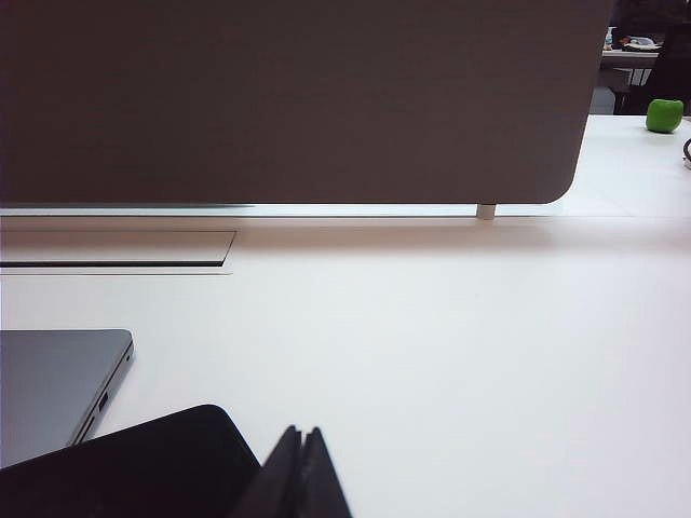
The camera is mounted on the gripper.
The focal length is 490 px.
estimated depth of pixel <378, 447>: 303 mm
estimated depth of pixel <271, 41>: 525 mm
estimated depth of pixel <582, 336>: 415 mm
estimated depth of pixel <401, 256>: 546 mm
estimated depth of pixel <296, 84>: 549 mm
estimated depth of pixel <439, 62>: 543 mm
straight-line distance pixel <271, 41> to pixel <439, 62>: 184 mm
